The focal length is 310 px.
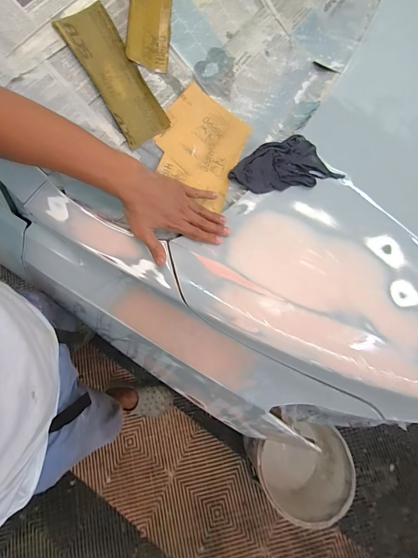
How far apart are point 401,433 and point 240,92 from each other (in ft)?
5.281

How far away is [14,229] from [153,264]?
0.281m

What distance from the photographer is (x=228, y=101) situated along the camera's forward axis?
568 millimetres

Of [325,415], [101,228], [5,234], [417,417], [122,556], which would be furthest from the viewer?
[122,556]

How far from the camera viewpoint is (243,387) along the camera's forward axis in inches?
26.15

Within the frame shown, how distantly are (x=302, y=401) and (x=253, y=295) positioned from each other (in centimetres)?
24.2

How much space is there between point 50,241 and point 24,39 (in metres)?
0.333

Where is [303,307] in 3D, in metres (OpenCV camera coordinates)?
(0.158, 0.036, 0.599)

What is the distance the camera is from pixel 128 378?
1369 mm

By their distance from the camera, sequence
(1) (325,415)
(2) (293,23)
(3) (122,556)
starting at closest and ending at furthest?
(2) (293,23) < (1) (325,415) < (3) (122,556)

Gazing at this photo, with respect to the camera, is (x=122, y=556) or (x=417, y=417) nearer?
(x=417, y=417)

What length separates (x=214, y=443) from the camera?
1.434 metres

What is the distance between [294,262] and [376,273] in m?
0.158

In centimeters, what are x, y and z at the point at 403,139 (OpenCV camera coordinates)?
(39.9, -30.3, 66.4)

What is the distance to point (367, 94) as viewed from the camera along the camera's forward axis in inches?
25.60

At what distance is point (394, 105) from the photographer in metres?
0.668

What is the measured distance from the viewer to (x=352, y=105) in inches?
25.06

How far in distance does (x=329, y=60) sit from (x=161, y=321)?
688 mm

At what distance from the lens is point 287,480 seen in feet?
4.292

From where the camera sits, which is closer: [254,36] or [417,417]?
[254,36]

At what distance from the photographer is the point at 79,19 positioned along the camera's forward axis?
0.389 metres

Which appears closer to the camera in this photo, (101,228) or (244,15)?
(101,228)

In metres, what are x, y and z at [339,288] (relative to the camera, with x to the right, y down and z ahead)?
(0.228, 0.002, 0.618)
